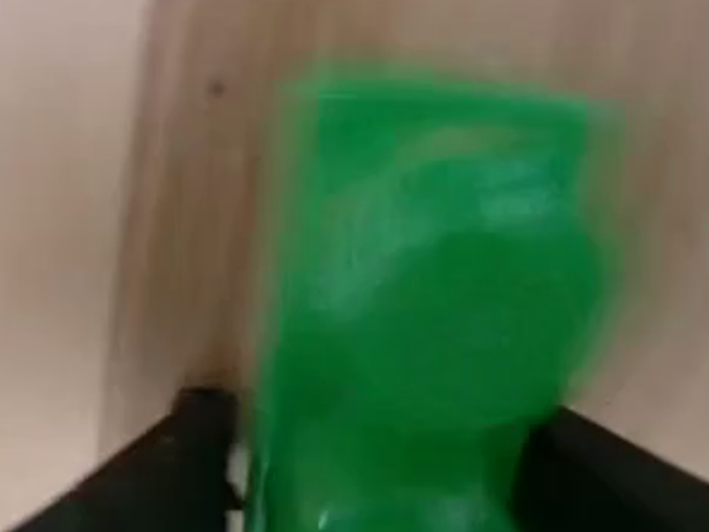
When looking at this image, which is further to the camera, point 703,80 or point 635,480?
point 703,80

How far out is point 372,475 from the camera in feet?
0.258

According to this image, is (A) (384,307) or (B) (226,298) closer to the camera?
(A) (384,307)

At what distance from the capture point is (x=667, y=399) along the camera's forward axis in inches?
4.51

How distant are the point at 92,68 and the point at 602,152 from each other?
0.207ft

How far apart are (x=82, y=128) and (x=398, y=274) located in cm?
4.3

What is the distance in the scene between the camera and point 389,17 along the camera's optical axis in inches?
3.60

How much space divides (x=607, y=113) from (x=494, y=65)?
16 millimetres

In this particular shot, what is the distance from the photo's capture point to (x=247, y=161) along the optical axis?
9.5cm

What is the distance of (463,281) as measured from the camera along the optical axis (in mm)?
77

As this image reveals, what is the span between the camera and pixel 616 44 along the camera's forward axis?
3.77 inches

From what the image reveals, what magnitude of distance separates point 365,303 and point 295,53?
1.28 inches

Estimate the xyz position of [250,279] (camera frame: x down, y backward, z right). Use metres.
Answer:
(0.002, -0.101, -0.014)

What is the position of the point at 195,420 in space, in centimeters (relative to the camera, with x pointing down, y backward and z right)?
(1.8, -8.8, -1.9)

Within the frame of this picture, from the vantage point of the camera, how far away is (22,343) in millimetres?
100

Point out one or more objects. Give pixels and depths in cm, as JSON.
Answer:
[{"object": "green block", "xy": [425, 367], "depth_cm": 7.9}]

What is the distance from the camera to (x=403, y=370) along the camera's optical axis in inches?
3.12

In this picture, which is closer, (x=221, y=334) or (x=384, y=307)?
(x=384, y=307)
